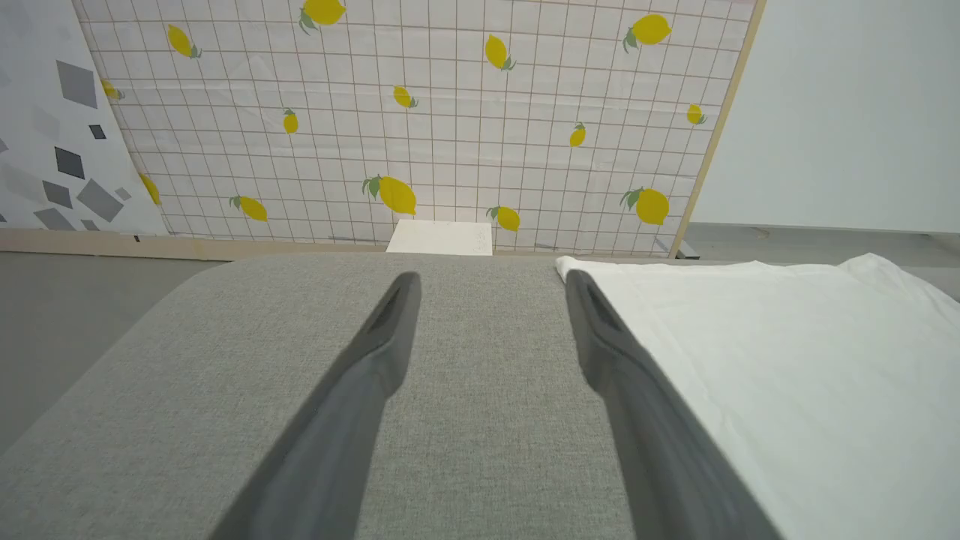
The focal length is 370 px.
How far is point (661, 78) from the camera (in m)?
0.71
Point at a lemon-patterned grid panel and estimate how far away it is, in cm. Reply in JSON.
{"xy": [420, 112], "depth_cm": 74.8}
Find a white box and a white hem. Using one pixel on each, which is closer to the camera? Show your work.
White box: at (442, 238), depth: about 82.5 cm
White hem: at (787, 360), depth: about 25.1 cm
Compare the depths: 25.1 < 82.5
Answer: white hem
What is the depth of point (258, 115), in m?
0.75
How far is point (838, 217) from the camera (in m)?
1.08
